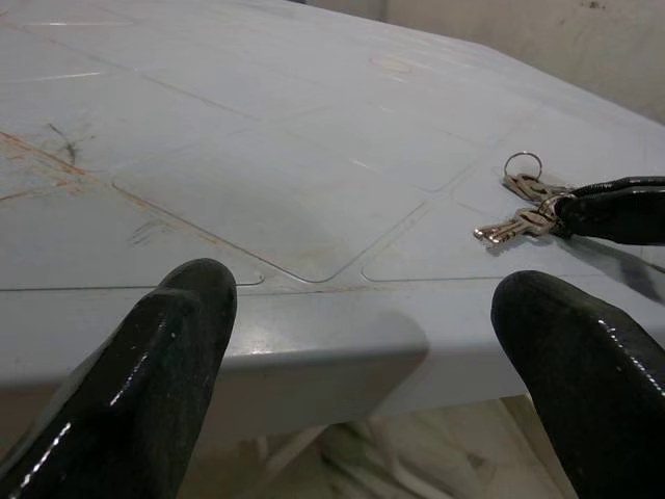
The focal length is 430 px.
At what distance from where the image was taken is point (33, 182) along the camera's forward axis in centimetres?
15.7

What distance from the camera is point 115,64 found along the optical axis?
277 mm

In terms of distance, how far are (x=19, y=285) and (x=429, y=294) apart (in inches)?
5.03

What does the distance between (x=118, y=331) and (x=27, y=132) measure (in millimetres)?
166

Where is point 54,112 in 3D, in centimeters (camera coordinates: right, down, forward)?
(-13.6, -6.5, 20.4)

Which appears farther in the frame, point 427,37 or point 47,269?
point 427,37

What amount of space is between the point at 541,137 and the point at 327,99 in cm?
18.9

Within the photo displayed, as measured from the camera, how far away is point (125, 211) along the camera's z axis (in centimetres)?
15.4

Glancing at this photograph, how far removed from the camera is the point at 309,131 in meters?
0.255

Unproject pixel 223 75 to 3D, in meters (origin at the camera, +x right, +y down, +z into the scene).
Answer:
(-0.082, -0.126, 0.309)

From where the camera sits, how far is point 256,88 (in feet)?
0.985

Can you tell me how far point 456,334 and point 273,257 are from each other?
0.223 ft

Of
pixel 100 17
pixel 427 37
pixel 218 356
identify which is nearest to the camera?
pixel 218 356

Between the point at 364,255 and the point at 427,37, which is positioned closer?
the point at 364,255

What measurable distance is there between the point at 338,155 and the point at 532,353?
17.2cm

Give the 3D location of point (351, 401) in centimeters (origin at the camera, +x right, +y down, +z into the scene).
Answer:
(0.5, 5.0, 13.6)

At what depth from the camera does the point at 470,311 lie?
153 mm

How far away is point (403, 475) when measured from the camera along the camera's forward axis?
789mm

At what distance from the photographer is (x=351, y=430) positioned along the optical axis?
33.96 inches

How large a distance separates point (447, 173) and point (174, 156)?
15.0 centimetres

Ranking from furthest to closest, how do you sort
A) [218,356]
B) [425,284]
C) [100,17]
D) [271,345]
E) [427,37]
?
[427,37] → [100,17] → [425,284] → [271,345] → [218,356]

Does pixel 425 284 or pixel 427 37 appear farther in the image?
pixel 427 37

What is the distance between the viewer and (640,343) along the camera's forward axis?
0.066 metres
